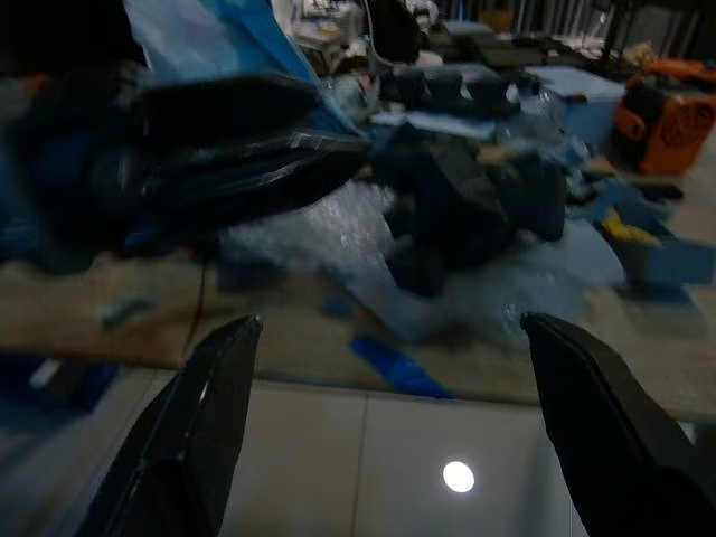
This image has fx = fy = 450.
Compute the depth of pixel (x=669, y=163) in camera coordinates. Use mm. 482 mm
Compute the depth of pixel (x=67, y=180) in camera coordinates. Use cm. 14.9 cm
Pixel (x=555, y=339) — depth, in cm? 9.4 cm
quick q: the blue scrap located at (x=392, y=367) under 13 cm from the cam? No
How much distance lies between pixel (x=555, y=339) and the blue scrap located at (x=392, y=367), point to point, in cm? 17.2 cm
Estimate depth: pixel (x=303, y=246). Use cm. 32.6 cm
